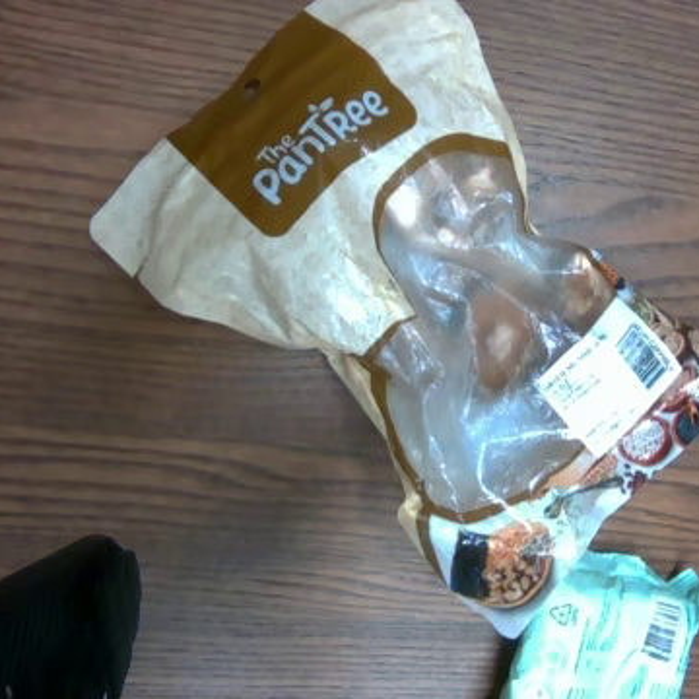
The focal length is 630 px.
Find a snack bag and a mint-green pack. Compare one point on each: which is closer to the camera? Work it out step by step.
Snack bag: pixel (311, 222), depth ≈ 20.0 cm
Mint-green pack: pixel (614, 628), depth ≈ 25.9 cm
Compare the depths: 20.0 < 25.9
Closer to the camera: snack bag
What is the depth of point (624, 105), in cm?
26.6
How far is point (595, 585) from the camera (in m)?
0.260
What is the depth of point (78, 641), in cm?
8.4
